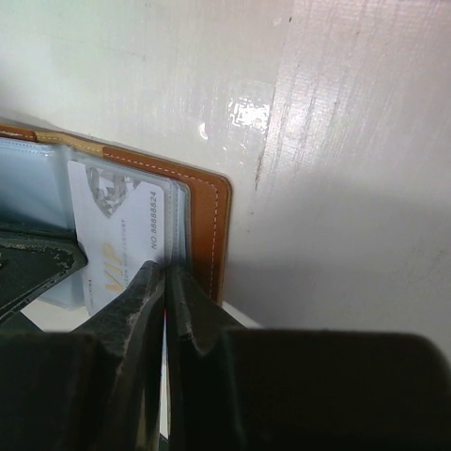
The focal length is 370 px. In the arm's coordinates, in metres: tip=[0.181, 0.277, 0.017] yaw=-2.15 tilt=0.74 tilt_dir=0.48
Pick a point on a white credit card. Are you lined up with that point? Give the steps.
White credit card: at (120, 230)
Where the gripper would land, going straight down: (176, 260)
Gap right in the image: about -0.025 m
Gap up in the image: about 0.009 m
Image right, in the arm's axes = (cos(yaw), sin(yaw)) = (cos(-2.15), sin(-2.15)) = (-0.547, -0.837)
Image up, in the arm's axes = (-sin(yaw), cos(yaw)) = (0.837, -0.547)
Move = gap right * image right + gap up * image up = -0.025 * (-0.547, -0.837) + 0.009 * (0.837, -0.547) = (0.021, 0.016) m
Target = tip + move = (0.181, 0.277) + (0.021, 0.016) = (0.202, 0.293) m
Distance to move = sqrt(0.021^2 + 0.016^2) = 0.026 m
Lined up (within 0.02 m)? 0.026 >= 0.02, so no
